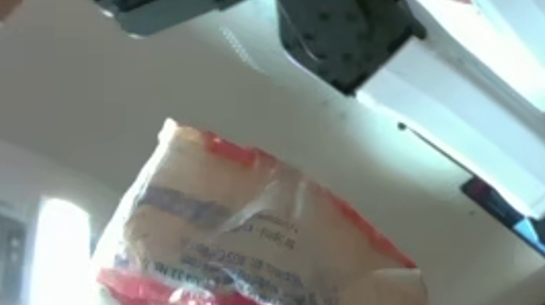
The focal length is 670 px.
the surface at (x=296, y=277) observed depth	0.09 meters
the surface at (x=13, y=115) observed depth	2.14 meters
the surface at (x=56, y=95) observed depth	2.14 meters
the surface at (x=126, y=140) observed depth	2.35 meters
the surface at (x=148, y=68) observed depth	2.22 meters
the surface at (x=400, y=226) observed depth	3.08 meters
